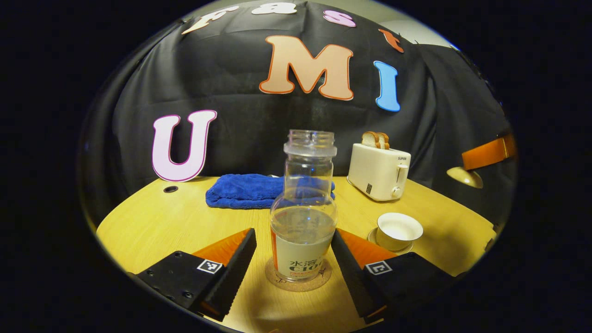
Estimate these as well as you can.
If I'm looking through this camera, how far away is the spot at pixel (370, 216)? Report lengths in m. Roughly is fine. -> 0.29 metres
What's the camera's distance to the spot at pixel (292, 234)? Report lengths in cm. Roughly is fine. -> 10 centimetres
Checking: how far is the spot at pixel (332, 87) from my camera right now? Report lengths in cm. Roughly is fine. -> 45 centimetres
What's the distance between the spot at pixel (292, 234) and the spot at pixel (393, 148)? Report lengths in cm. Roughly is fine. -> 65 centimetres
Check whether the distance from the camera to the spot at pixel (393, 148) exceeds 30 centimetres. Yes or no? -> yes
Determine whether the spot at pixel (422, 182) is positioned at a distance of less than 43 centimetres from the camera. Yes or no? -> no
